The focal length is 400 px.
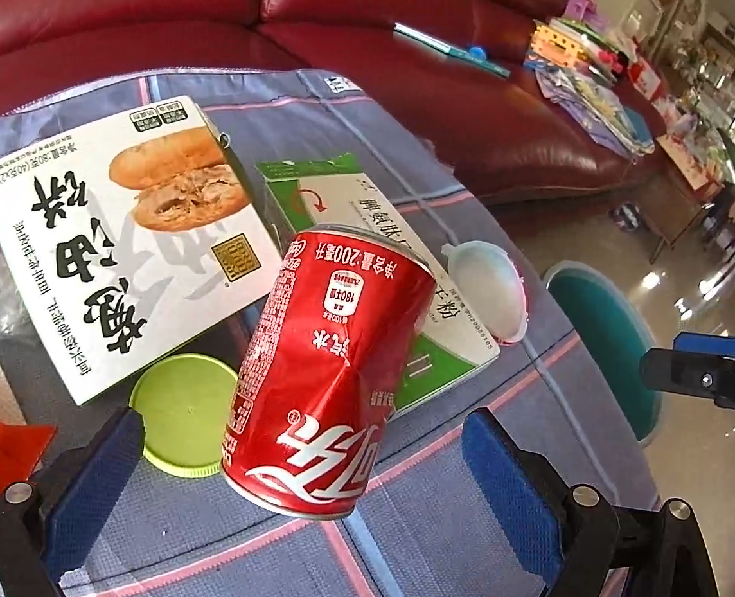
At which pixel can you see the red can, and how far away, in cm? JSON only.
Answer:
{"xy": [325, 374], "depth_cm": 11.7}

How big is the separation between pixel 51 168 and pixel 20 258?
3.6cm

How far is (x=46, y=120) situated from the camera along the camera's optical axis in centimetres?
23.1

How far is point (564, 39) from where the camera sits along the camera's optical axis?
1081 mm

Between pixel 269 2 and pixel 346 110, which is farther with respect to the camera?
pixel 269 2

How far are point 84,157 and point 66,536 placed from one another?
12.6cm

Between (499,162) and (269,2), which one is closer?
(499,162)

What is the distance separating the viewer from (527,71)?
1.187 meters

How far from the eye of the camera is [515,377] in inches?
9.34

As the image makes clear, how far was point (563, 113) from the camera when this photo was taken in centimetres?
96.4

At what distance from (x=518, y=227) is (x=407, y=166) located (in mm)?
663

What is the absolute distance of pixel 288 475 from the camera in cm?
11.0

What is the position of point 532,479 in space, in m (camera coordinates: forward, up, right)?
(0.077, -0.040, 0.039)

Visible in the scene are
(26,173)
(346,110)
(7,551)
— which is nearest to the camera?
(7,551)

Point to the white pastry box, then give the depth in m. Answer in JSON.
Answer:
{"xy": [132, 246], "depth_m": 0.118}

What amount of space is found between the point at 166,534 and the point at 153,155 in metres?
0.154

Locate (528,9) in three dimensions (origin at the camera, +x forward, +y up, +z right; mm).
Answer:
(1124, 1084, 675)

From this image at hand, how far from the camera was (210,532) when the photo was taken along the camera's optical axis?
13.3 cm

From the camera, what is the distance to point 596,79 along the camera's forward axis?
46.07 inches
